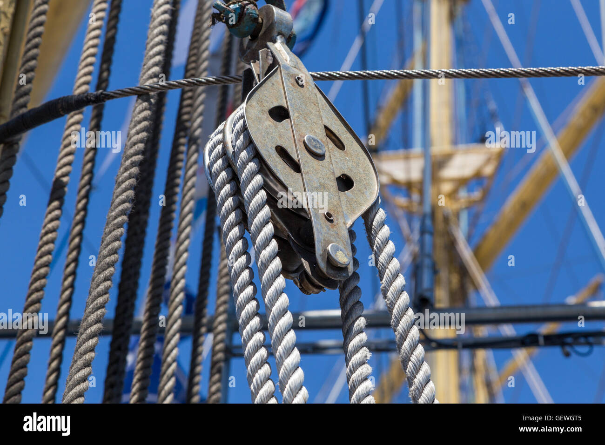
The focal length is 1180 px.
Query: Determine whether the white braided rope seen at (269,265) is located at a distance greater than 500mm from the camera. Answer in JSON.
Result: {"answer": true}
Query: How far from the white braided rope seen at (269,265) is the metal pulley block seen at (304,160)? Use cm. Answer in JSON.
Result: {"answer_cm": 14.1}
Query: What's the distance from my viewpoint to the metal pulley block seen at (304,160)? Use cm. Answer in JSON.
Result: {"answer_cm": 133.8}
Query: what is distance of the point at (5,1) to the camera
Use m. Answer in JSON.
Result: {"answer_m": 1.882}
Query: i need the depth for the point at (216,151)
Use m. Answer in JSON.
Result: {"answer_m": 1.382}
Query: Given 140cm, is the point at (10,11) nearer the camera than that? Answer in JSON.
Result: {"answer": false}
